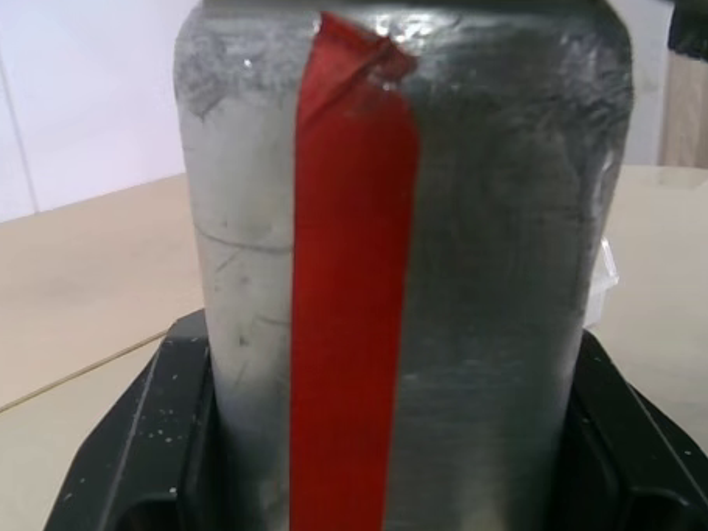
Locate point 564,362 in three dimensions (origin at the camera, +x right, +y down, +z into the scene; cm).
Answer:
(2.1, 1.0, 6.3)

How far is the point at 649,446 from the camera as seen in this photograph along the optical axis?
0.210ft

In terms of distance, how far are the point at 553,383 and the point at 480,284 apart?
0.015 m

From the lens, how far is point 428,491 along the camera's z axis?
2.44 inches

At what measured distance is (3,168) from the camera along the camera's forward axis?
0.603 m

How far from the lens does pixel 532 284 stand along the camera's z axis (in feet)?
0.189

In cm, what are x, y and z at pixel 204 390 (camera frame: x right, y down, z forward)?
(-1.7, 1.4, 6.7)

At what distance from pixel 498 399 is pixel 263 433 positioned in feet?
0.078

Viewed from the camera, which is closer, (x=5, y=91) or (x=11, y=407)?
(x=11, y=407)

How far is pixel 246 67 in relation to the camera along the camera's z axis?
57 mm

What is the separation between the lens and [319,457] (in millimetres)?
60

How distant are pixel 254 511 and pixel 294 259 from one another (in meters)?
0.030

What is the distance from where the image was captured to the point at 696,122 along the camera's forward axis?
86.8 centimetres

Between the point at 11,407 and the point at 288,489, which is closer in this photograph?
the point at 288,489

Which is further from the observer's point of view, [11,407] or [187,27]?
[11,407]

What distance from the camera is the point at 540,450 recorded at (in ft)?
0.215

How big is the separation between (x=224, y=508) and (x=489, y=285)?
4.0 centimetres

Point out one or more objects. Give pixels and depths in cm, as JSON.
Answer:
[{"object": "jar", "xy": [403, 316], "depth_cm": 5.6}]
